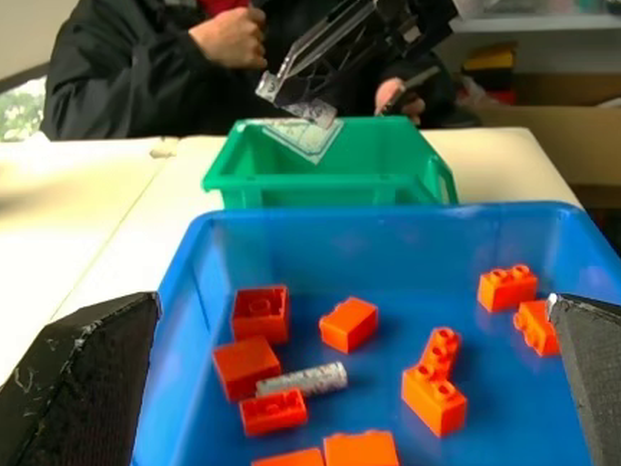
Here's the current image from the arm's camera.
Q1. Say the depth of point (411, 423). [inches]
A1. 10.5 in

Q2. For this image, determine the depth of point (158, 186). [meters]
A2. 0.557 m

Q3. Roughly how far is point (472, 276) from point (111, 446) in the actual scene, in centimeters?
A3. 31.3 cm

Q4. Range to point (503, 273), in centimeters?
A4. 33.7 cm

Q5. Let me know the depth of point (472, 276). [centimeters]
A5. 35.9 cm

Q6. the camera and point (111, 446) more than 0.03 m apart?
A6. yes

